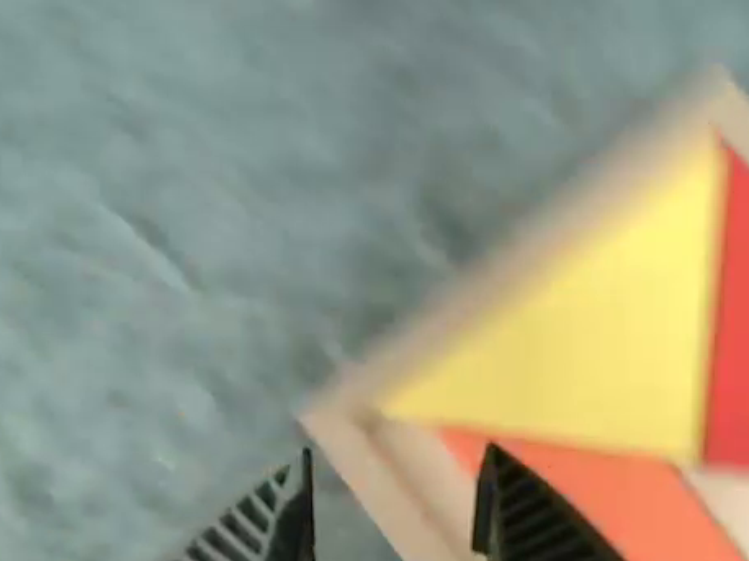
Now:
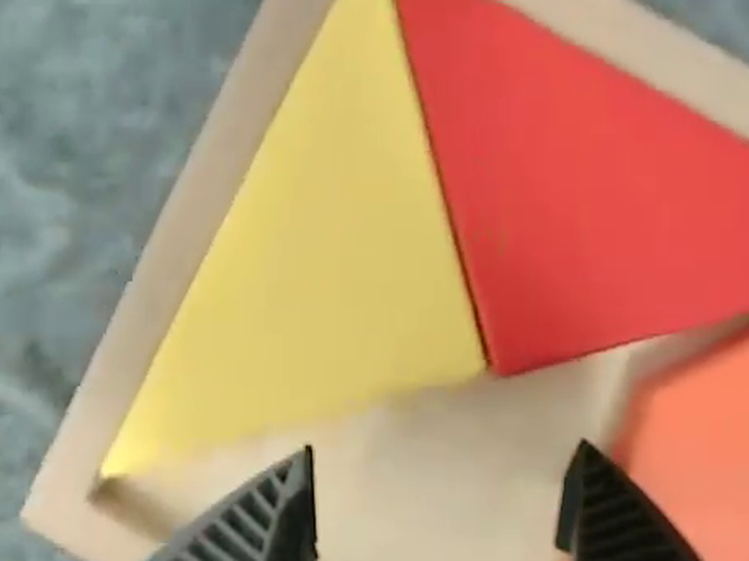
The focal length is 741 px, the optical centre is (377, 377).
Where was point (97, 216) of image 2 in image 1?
[469, 285]
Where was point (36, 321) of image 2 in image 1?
[391, 342]
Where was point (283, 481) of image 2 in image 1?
on the gripper
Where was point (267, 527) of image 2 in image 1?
on the gripper
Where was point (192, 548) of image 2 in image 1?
on the gripper
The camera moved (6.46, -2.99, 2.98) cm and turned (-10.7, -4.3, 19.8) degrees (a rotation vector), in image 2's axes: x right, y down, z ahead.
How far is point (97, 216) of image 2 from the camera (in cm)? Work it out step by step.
Match in image 1: (469, 285)
Lens distortion: small
Without the rotation = (469, 285) rotated by (10.7, 4.3, -19.8) degrees = (467, 103)
Shift in x = 467 − 97 = 370 px
Pixels from centre = 467 − 377 = 90 px
Depth = (focal length × move right − pixels from centre × move ahead) ÷ shift = (741 × 6.46 − 90 × 2.98) ÷ 370 = (4786.86 − 268.2) ÷ 370 = 4518.66 ÷ 370 = 12.2 cm
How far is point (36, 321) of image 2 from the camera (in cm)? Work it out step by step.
Match in image 1: (391, 342)
Lens distortion: small
Without the rotation = (391, 342) rotated by (10.7, 4.3, -19.8) degrees = (410, 190)
Shift in x = 410 − 36 = 374 px
Pixels from centre = 410 − 377 = 33 px
Depth = (focal length × move right − pixels from centre × move ahead) ÷ shift = (741 × 6.46 − 33 × 2.98) ÷ 374 = (4786.86 − 98.34) ÷ 374 = 4688.52 ÷ 374 = 12.5 cm
